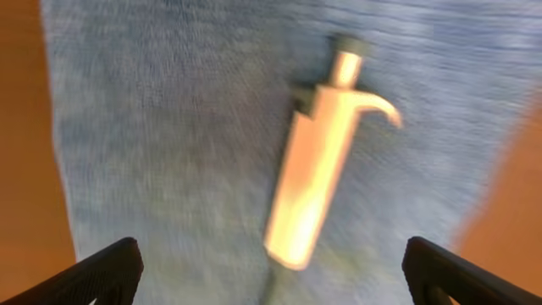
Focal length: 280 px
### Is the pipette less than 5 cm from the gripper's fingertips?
No.

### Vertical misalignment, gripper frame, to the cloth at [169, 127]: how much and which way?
Up by 1.0 cm.

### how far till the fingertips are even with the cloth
9.4 cm.

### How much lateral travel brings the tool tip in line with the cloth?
Left by 6.9 cm.

